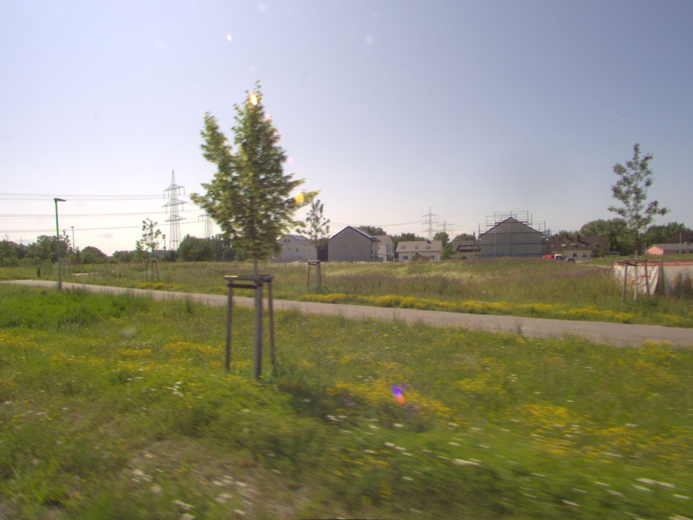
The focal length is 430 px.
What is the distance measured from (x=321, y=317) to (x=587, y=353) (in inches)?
296

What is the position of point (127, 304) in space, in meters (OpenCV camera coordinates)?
(-8.73, 1.72, 16.84)

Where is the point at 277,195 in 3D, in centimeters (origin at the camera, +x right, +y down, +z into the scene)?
(-106, -95, 649)

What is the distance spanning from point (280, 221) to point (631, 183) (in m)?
14.3

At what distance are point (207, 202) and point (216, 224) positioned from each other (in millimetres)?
449

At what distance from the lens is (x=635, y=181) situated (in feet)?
50.8

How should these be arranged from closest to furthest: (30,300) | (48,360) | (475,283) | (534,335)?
(48,360) → (534,335) → (30,300) → (475,283)

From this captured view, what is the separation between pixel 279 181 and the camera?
6.49 m

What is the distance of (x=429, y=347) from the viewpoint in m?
9.57

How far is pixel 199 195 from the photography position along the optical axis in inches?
270

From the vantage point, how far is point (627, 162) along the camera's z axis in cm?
1562

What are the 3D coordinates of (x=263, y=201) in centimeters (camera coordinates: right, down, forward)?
(-126, -85, 643)

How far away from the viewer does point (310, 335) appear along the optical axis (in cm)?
1108

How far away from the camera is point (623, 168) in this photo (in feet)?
49.9

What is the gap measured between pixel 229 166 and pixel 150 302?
544 inches

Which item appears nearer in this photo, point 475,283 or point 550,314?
point 550,314

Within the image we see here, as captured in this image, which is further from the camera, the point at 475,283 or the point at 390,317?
the point at 475,283

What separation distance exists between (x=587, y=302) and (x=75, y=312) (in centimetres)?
1878

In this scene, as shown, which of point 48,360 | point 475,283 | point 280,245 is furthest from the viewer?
point 475,283

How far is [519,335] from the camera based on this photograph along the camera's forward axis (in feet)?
35.3

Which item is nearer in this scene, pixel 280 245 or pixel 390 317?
pixel 280 245

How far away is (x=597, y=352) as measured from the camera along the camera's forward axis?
9.26 meters

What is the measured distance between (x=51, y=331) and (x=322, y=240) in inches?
536
